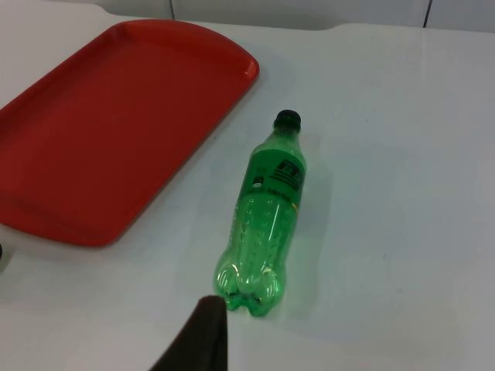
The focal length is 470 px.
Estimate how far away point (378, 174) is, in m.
0.53
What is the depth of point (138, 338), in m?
0.41
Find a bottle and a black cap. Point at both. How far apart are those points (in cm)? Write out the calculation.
Bottle: at (250, 272), depth: about 40.1 cm
Black cap: at (288, 117), depth: about 53.0 cm
Offset in the image plane: about 16.0 cm
Depth offset = 53.0 - 40.1 = 12.9 cm
Distance = sqrt(offset in the image plane^2 + depth offset^2) = sqrt(16.0^2 + 12.9^2) = 20.6 cm
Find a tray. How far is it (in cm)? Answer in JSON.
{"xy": [98, 134], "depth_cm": 58.3}
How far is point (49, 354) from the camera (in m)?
0.41
